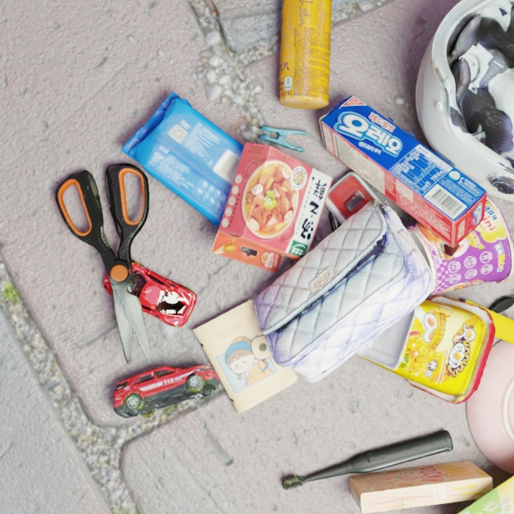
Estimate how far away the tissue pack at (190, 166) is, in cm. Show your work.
Edges: (124, 143), (221, 220)
Physical span across the view ≈ 14.0 cm
Span in pixels = √((221 − 124)² + (220 − 143)²) = 124 px
Focal length ≈ 750 px
Distance = focal length × physical span ÷ span in pixels = 750 × 14.0 ÷ 124 = 84.7 cm
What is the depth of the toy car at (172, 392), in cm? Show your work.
Edges: (113, 404), (215, 371)
Physical span across the view ≈ 12.2 cm
Span in pixels = √((215 − 113)² + (404 − 371)²) = 107 px
Distance = focal length × physical span ÷ span in pixels = 750 × 12.2 ÷ 107 = 85.5 cm
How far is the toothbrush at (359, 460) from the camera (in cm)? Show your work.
Edges: (282, 485), (451, 438)
Physical span across the view ≈ 21.4 cm
Span in pixels = √((451 − 282)² + (485 − 438)²) = 175 px
Distance = focal length × physical span ÷ span in pixels = 750 × 21.4 ÷ 175 = 91.7 cm
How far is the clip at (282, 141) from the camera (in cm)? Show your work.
Edges: (260, 127), (305, 135)
Physical span across the view ≈ 5.5 cm
Span in pixels = √((305 − 260)² + (135 − 127)²) = 46 px
Distance = focal length × physical span ÷ span in pixels = 750 × 5.5 ÷ 46 = 89.7 cm
